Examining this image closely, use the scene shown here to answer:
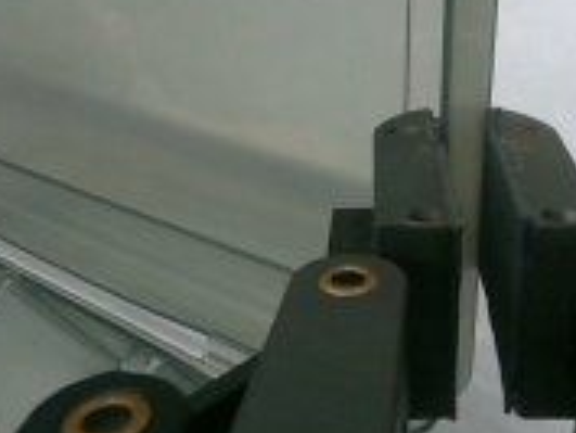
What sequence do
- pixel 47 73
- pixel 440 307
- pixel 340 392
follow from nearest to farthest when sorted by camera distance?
pixel 340 392 < pixel 440 307 < pixel 47 73

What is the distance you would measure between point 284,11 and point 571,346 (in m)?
0.085

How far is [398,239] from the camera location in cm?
7.5

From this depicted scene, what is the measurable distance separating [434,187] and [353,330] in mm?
28

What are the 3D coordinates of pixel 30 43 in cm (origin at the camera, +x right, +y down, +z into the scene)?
(-6.0, -4.2, 18.0)

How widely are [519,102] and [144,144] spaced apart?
99mm

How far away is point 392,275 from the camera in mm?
70

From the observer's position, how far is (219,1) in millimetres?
142

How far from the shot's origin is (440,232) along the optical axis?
7.4 centimetres

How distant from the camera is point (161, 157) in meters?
0.169

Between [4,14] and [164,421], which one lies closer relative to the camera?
[164,421]

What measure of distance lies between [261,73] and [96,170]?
0.196ft

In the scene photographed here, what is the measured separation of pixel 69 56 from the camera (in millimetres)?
175

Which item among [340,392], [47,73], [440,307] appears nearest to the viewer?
[340,392]

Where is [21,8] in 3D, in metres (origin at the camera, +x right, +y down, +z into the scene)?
(-0.062, -0.050, 0.178)

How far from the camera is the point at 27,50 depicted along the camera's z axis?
0.181m

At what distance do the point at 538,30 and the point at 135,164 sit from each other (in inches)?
4.78

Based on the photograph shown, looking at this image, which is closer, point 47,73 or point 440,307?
point 440,307

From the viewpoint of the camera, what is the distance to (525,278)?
2.88 inches

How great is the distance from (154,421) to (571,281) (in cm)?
4.3

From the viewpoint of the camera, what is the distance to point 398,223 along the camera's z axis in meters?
0.075

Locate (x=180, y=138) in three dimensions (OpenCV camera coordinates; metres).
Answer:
(-0.023, -0.018, 0.163)
